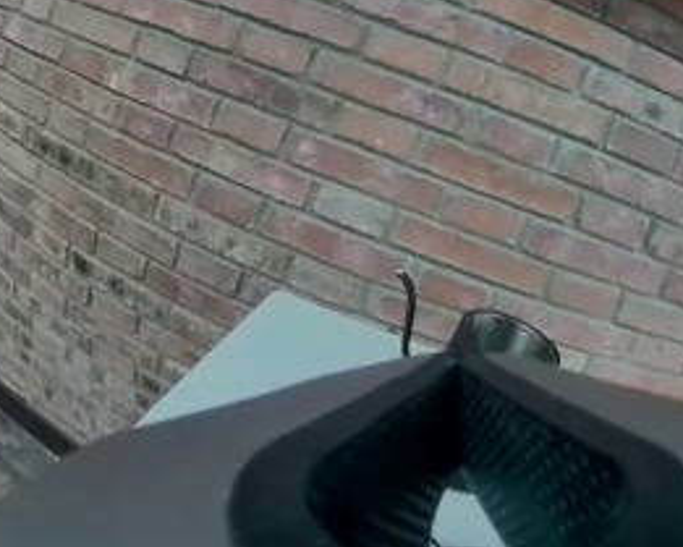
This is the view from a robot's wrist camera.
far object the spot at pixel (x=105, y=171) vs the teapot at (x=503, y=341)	the spot at pixel (x=105, y=171)
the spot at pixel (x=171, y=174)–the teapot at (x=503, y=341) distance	20.9 inches
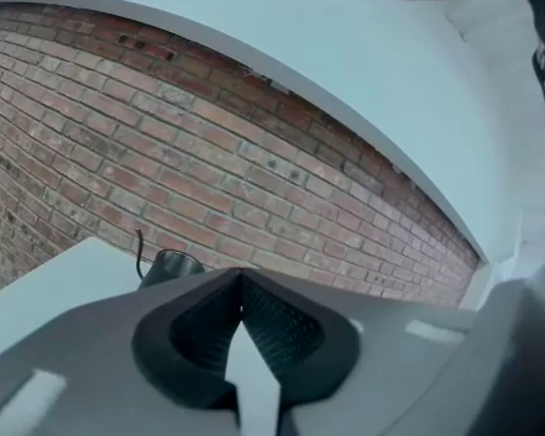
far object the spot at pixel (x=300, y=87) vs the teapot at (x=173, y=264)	the spot at pixel (x=300, y=87)
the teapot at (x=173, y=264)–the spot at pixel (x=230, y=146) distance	14.0 inches
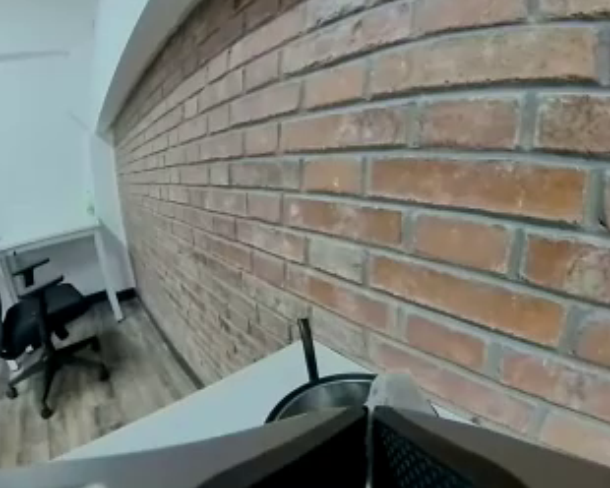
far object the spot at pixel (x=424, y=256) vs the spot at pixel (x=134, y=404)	the spot at pixel (x=134, y=404)
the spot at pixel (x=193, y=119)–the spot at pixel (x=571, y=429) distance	36.5 inches
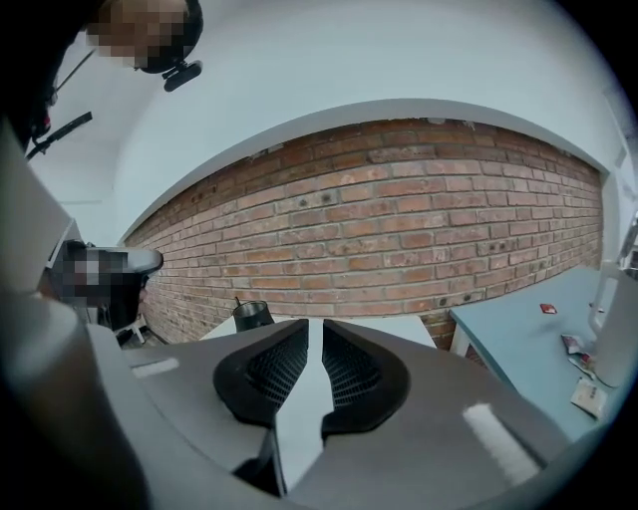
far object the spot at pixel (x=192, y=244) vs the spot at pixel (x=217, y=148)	the spot at pixel (x=192, y=244)
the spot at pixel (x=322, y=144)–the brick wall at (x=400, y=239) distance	16.4 inches
